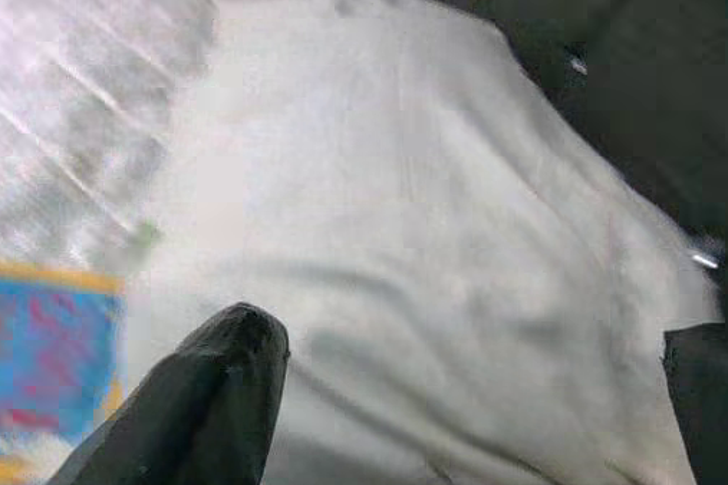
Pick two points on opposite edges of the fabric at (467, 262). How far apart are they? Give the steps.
Physical span ~ 28.0 cm
Endpoints: (132, 286), (684, 248)
Span in the image = sqrt((684 - 132)**2 + (286 - 248)**2) = 553 px
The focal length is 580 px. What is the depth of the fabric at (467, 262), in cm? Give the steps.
Distance = focal length * physical span / span in the image = 580 * 28.0 / 553 = 29.4 cm
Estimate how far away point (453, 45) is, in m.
0.398
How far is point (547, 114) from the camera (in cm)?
37.1
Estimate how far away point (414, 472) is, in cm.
27.2
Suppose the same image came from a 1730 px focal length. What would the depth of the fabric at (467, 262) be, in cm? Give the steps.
Distance = focal length * physical span / span in the image = 1730 * 28.0 / 553 = 87.6 cm
